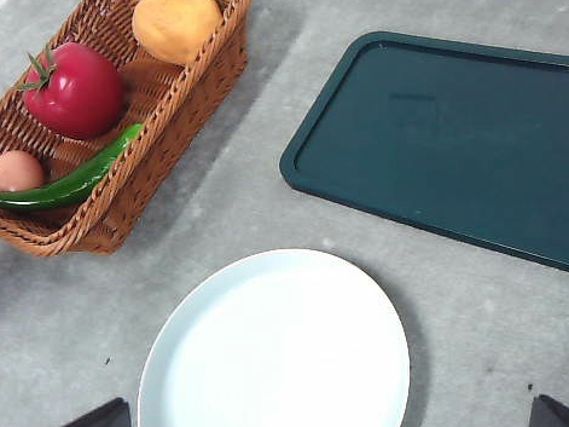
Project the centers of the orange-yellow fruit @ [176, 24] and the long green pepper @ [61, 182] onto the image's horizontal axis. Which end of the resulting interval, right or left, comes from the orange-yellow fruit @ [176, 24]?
Right.

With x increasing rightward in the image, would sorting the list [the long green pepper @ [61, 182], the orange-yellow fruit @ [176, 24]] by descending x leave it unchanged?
No.

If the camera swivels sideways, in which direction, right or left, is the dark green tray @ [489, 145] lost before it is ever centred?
Left.

